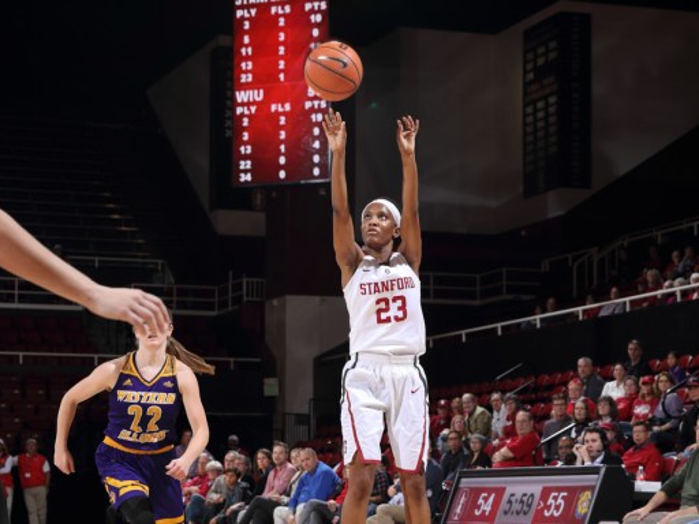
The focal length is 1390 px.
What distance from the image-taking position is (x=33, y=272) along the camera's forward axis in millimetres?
2511

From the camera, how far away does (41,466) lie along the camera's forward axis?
2052 cm

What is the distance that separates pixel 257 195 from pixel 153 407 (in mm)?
18295

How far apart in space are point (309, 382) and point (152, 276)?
531 cm

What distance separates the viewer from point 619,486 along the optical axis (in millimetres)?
8495

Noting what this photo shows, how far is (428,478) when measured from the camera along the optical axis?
13.8 metres

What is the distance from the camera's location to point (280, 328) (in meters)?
24.4

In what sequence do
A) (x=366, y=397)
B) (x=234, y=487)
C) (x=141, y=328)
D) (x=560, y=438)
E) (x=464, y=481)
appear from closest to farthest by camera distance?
(x=141, y=328), (x=366, y=397), (x=464, y=481), (x=560, y=438), (x=234, y=487)

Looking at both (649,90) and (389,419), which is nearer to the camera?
(389,419)

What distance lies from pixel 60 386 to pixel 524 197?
346 inches

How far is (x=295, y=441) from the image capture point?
23.2 m

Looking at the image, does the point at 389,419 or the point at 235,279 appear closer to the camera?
the point at 389,419

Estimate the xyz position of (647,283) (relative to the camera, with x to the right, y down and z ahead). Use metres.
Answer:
(4.25, 0.30, 19.96)

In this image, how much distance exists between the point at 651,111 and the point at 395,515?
1374 centimetres

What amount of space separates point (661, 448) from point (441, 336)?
9.13m

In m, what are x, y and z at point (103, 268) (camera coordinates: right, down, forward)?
(-4.81, 0.12, 27.11)

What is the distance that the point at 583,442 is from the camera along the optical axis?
1250 cm

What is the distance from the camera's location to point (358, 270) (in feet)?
24.6

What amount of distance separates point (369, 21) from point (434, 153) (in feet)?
9.10

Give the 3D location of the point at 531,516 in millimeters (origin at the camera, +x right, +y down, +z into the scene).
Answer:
(1167, 1631, 8954)

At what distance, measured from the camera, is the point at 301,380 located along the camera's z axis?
24035 millimetres

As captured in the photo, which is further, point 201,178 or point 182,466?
point 201,178

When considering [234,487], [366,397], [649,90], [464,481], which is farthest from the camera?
[649,90]
